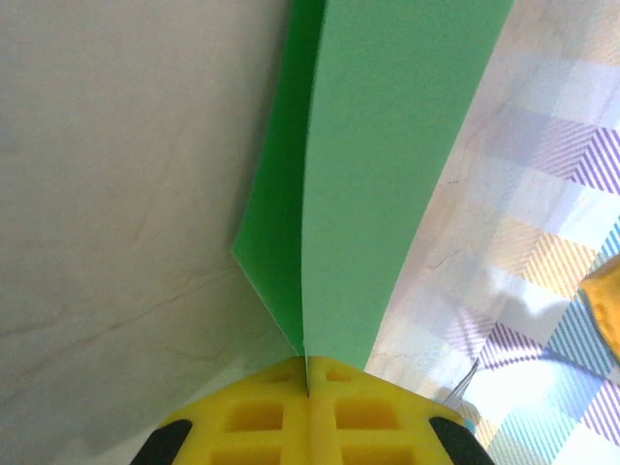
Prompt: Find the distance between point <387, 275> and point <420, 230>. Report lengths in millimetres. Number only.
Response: 32

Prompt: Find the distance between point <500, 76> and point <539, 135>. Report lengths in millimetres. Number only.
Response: 134

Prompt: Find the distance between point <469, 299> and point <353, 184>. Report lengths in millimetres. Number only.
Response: 269

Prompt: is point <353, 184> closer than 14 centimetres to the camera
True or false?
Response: True.

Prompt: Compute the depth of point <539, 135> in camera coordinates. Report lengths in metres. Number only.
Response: 0.260

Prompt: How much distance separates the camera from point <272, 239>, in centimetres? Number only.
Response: 8.6

